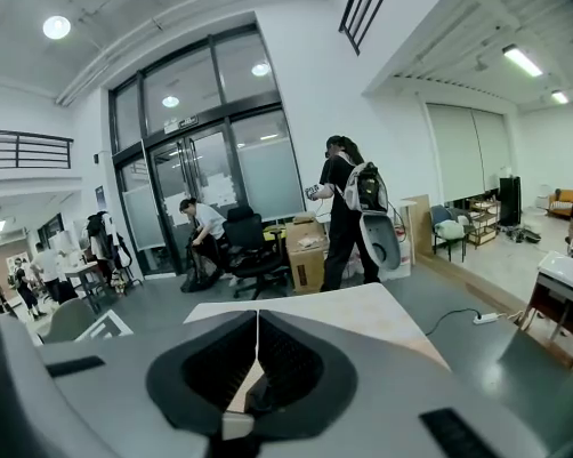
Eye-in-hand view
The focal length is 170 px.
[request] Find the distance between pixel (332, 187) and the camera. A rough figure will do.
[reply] 1.3 m
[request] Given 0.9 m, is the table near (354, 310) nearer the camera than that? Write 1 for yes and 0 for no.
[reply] 1
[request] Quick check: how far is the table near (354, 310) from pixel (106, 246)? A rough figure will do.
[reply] 3.3 m
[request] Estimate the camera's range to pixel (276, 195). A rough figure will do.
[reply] 2.4 m
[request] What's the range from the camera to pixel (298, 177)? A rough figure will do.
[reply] 2.3 m
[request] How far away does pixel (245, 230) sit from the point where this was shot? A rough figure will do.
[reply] 1.9 m
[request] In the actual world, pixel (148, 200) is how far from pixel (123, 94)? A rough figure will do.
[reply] 2.3 m
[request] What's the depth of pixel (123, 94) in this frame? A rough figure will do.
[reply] 1.9 m
